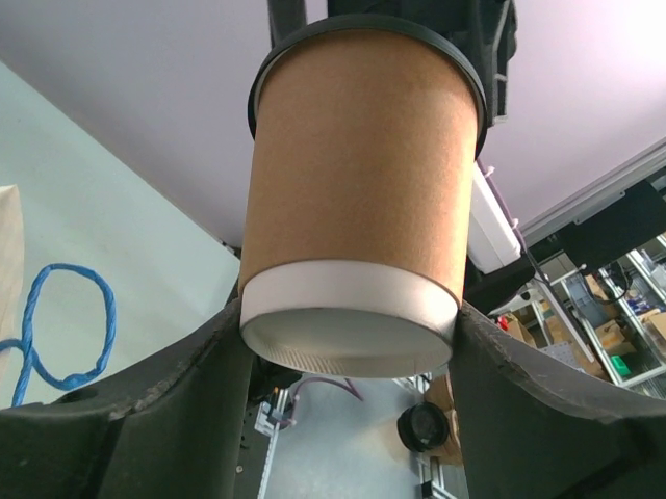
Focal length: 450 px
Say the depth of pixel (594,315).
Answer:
437.2 centimetres
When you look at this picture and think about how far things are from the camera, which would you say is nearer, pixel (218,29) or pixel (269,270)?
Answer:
pixel (269,270)
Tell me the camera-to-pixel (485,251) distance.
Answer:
48.9 centimetres
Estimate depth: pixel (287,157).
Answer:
12.5 centimetres
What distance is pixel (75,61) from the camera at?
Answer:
76.5 centimetres
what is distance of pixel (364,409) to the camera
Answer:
90.5 centimetres
